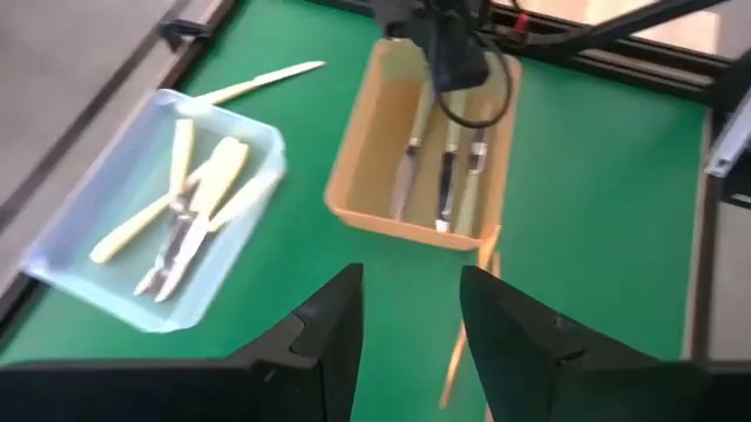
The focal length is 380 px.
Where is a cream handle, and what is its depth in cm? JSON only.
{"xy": [230, 151], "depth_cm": 50.1}
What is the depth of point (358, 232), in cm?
46.9
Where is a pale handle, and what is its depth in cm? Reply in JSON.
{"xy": [183, 124], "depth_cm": 51.1}
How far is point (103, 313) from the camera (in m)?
0.44
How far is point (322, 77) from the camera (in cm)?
55.7
